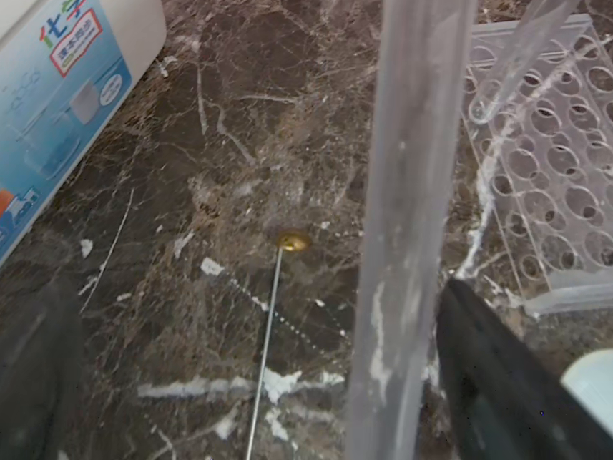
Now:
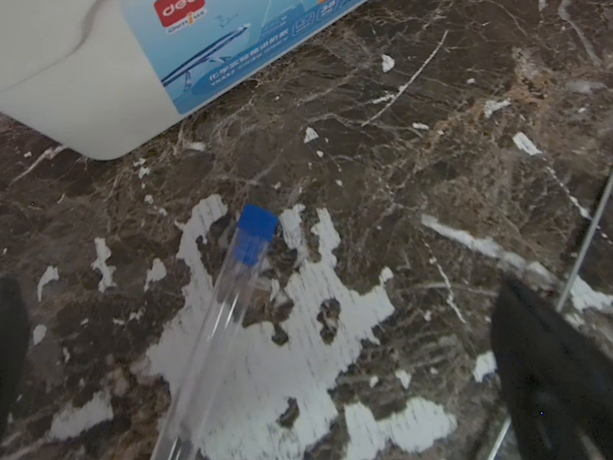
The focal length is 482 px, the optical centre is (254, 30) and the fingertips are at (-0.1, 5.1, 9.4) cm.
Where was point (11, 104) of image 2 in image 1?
out of view
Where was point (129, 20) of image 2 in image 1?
out of view
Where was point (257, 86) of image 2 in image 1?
out of view
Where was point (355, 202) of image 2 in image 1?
[76, 409]
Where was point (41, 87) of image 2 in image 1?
out of view
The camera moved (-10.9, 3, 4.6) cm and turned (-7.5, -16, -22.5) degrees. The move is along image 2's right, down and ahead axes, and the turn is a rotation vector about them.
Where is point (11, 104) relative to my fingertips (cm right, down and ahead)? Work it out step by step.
Same point in image 1: out of view, so can't triangulate
Depth by eye ≈ 14.5 cm
Right of the camera = (x − centre x) × depth / focal length = (11 − 254) × 14.5 / 482 = -7.3 cm
Down from the camera = (y − centre y) × depth / focal length = (104 − 30) × 14.5 / 482 = 2.2 cm
From the fingertips = (right, down, depth) − fingertips = (-7.3, 2.2, 14.5) − (-0.1, 5.1, 9.4) = (-7.2, -2.9, 5.1) cm
Would the fingertips close on that exact spot? no
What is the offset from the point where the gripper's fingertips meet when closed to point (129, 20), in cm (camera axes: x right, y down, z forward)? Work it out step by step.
Same point in image 1: out of view, so can't triangulate
Depth by eye ≈ 14.1 cm
Right of the camera = (x − centre x) × depth / focal length = (129 − 254) × 14.1 / 482 = -3.7 cm
Down from the camera = (y − centre y) × depth / focal length = (20 − 30) × 14.1 / 482 = -0.3 cm
From the fingertips = (right, down, depth) − fingertips = (-3.7, -0.3, 14.1) − (-0.1, 5.1, 9.4) = (-3.6, -5.4, 4.7) cm
Would the fingertips close on that exact spot? no
